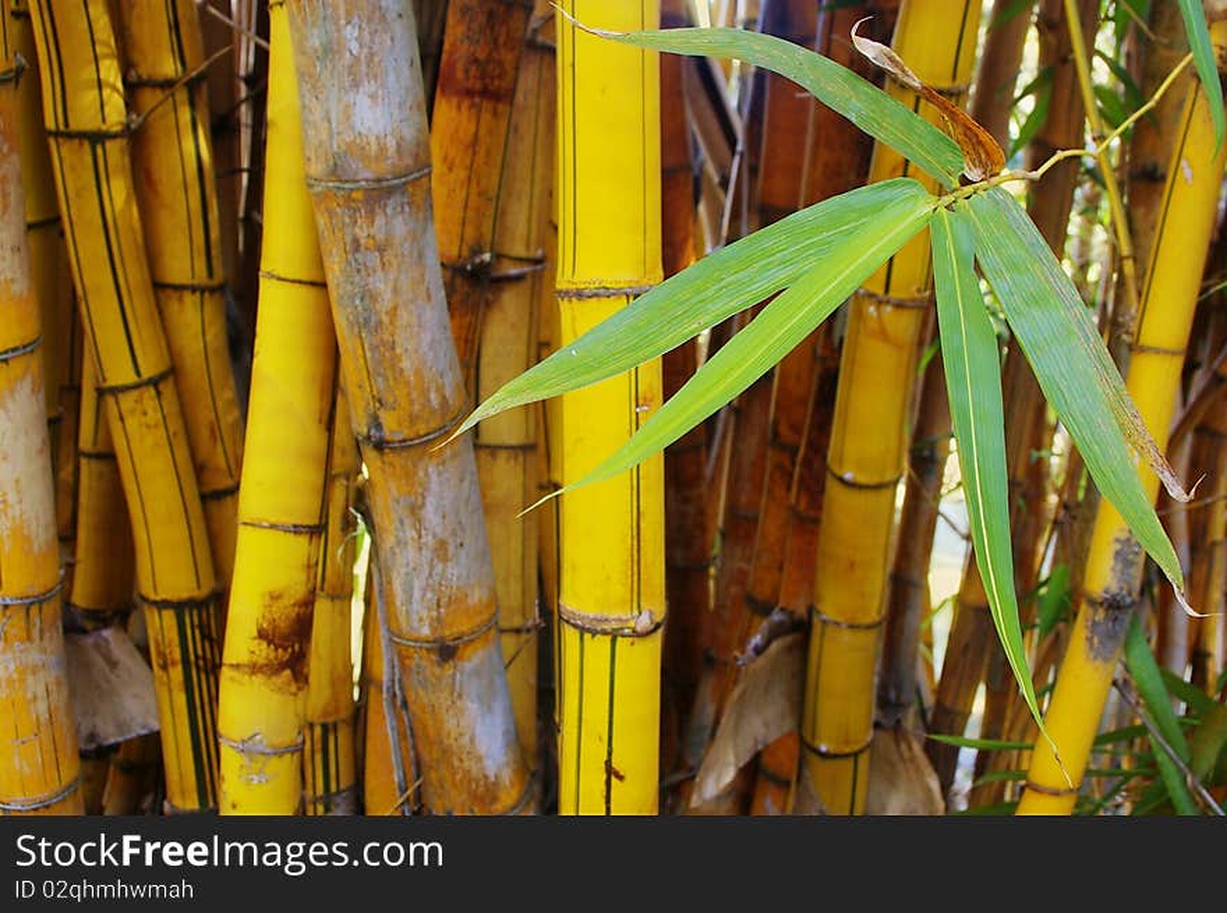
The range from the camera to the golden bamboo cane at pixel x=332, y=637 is 1.47m.
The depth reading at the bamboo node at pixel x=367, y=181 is 1.15m.
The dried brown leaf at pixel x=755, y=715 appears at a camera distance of 1.48m.
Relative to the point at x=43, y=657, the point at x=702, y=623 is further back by 0.35m.
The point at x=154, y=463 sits 1.41m from the camera.
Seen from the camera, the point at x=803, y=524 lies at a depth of 1.52m.
